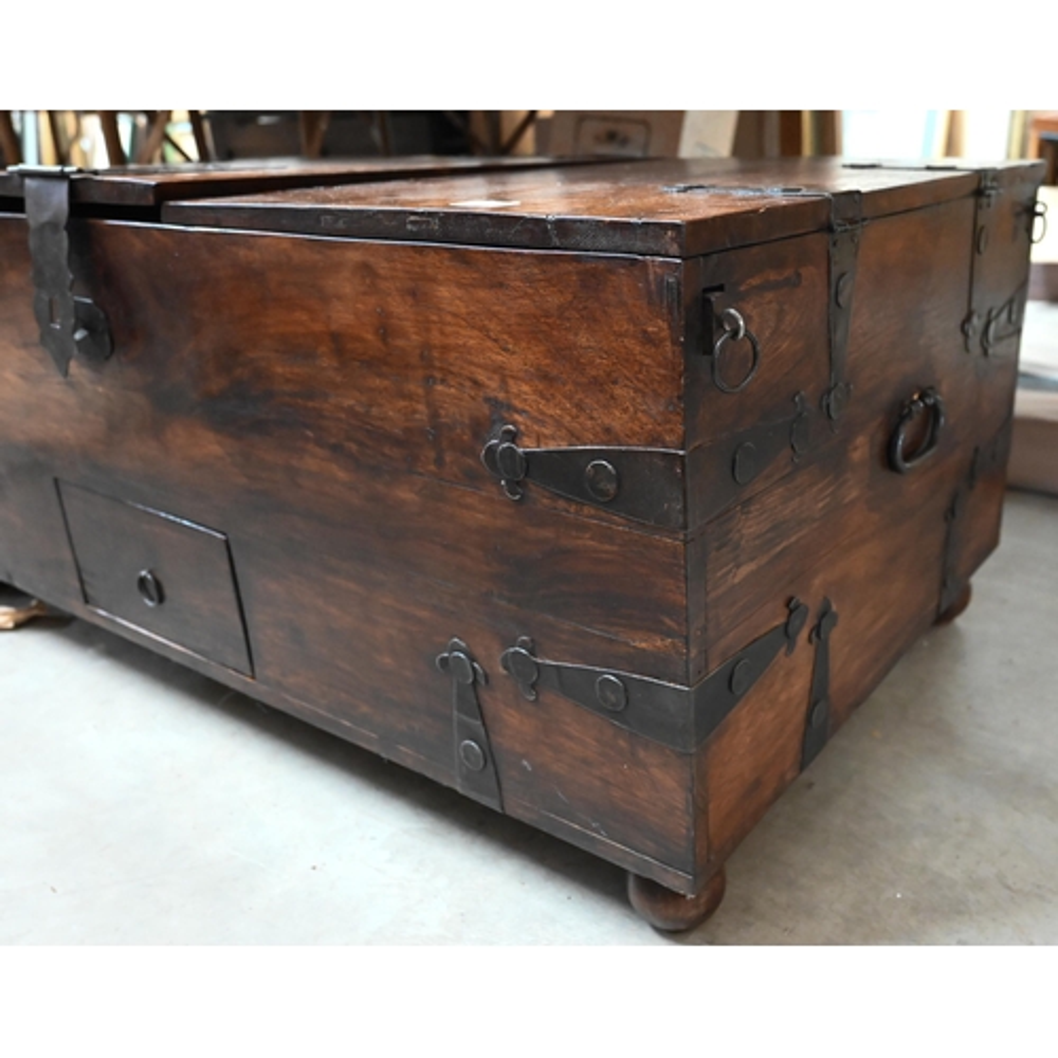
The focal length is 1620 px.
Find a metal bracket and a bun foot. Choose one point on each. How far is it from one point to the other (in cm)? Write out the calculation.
Metal bracket: pixel (657, 695), depth ≈ 117.9 cm
Bun foot: pixel (673, 902), depth ≈ 126.2 cm
Offset in the image plane ≈ 17.1 cm
Depth offset = 126.2 - 117.9 = 8.3 cm
Total distance = √(offset in the image plane² + depth offset²) = √(17.1² + 8.3²) = 19.0 cm
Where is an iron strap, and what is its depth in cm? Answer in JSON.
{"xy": [650, 470], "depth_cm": 111.0}
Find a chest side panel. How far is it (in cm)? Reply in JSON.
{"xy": [868, 504], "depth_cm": 138.6}
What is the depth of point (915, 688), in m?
1.617
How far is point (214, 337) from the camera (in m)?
1.343
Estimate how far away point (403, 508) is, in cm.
127.4
